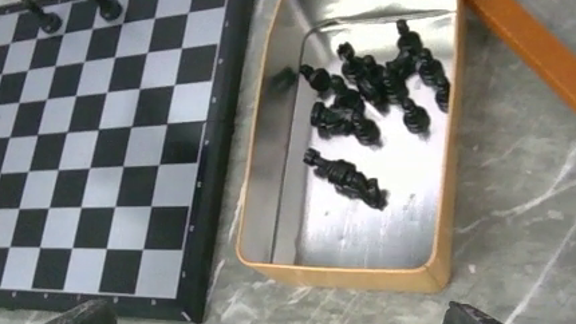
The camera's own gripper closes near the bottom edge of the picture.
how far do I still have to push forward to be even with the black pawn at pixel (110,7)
37.3 cm
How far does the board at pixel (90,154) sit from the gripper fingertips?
34.8 cm
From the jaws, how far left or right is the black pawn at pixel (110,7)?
Left: 15.1 cm
